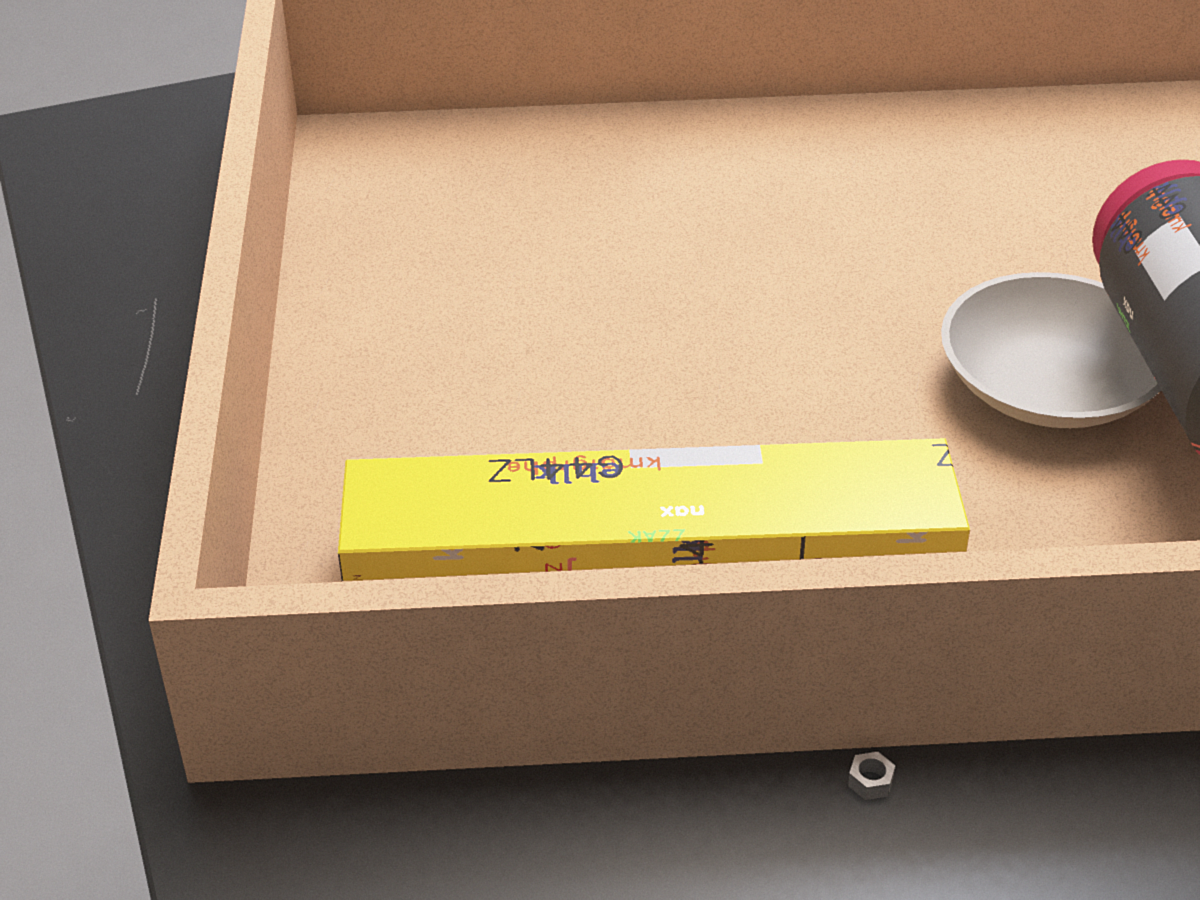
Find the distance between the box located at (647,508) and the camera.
Roughly 641 mm.
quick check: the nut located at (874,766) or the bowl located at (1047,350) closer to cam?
The nut.
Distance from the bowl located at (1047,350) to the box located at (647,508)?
Roughly 205 mm.
